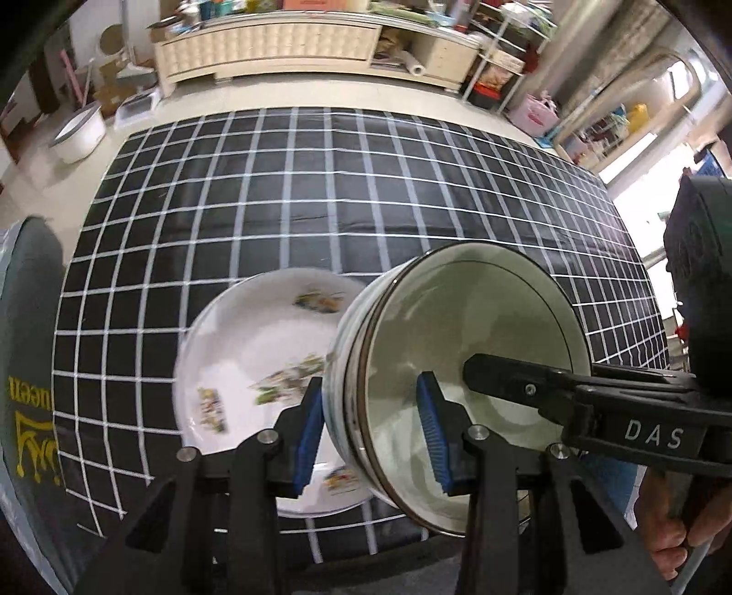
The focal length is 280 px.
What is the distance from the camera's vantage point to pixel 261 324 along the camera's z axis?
210 mm

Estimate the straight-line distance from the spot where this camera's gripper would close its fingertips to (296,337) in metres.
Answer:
0.10

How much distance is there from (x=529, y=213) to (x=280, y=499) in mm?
481

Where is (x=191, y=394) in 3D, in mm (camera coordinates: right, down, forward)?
(-125, 61, 161)

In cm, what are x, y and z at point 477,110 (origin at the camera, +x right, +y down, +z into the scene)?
(66.6, -122.8, 134.0)

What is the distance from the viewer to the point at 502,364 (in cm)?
10.7

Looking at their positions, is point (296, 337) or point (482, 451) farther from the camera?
point (296, 337)

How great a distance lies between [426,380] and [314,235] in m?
0.22

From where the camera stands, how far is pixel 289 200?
28.8 centimetres

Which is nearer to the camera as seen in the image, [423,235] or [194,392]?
[194,392]

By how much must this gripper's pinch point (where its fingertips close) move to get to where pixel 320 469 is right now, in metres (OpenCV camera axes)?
(-0.037, 0.086, 0.052)

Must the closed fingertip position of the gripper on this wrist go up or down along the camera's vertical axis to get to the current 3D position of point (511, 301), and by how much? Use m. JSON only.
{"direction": "up", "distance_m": 0.037}

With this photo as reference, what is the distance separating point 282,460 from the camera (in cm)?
6.7

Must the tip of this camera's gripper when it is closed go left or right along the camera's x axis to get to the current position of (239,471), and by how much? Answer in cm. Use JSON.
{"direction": "left", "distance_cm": 3.3}

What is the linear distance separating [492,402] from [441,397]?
49 millimetres

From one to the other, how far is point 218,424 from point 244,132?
37.1cm

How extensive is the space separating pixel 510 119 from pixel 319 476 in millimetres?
2097

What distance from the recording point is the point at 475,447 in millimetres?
68

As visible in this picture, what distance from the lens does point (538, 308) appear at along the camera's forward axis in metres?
0.11

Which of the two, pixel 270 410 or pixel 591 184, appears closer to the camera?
pixel 270 410

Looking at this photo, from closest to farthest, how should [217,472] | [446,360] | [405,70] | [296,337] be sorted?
[217,472] < [446,360] < [296,337] < [405,70]

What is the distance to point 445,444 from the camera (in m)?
0.07

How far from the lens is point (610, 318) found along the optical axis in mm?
361

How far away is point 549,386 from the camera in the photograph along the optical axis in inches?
3.17

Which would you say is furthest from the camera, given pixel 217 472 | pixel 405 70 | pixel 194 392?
pixel 405 70

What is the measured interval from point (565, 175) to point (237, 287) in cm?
69.2

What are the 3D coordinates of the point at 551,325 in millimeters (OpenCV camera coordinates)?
(83, 8, 109)
